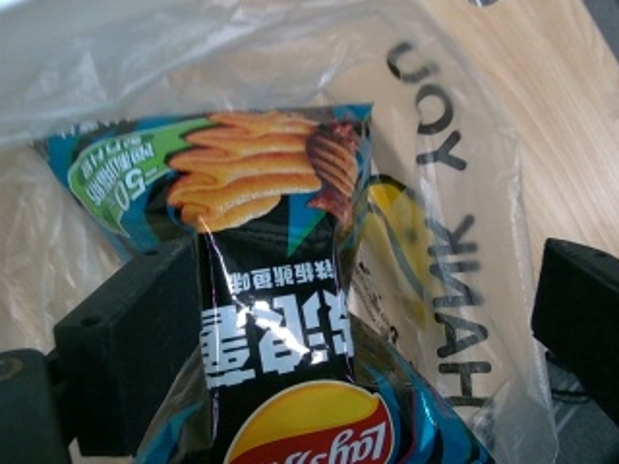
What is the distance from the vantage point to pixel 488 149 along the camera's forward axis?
20.7 centimetres

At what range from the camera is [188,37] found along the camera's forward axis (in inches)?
6.09

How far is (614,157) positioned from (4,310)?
16.52 inches

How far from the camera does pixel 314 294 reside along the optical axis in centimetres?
13.5

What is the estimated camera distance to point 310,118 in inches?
7.35

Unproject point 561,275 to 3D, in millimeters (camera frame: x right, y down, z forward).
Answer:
(53, 9, 86)

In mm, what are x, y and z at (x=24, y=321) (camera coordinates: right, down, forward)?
(-133, 42, 201)

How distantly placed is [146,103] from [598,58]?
0.357 metres

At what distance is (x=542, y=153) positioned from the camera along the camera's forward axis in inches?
12.08

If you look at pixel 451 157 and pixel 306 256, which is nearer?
pixel 306 256

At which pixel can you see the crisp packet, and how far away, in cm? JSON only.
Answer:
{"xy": [269, 240], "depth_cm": 13.7}

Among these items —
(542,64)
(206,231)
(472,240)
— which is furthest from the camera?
(542,64)

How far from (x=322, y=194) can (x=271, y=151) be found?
0.026 m

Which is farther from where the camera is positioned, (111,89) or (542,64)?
(542,64)

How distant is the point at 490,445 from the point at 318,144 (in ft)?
0.555

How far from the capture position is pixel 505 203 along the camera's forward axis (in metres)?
0.200

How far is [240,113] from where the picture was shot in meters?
0.181

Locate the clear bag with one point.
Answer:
(461, 194)

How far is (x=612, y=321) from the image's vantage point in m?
0.072
